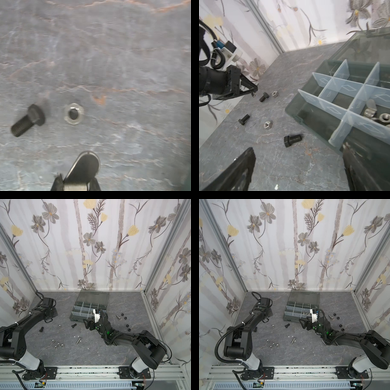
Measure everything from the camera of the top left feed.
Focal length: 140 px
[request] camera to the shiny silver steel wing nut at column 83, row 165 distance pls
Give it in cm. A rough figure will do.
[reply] 9cm
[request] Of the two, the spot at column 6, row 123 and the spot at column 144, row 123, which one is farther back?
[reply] the spot at column 144, row 123
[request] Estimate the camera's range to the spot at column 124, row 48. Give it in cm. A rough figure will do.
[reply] 22cm
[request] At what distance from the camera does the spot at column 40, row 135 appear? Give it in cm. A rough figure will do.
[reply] 18cm
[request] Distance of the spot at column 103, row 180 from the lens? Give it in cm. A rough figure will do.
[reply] 18cm
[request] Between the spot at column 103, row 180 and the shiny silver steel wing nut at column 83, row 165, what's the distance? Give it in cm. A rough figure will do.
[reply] 11cm
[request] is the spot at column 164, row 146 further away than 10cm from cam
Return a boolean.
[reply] true
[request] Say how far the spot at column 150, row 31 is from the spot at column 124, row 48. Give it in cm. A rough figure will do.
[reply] 5cm
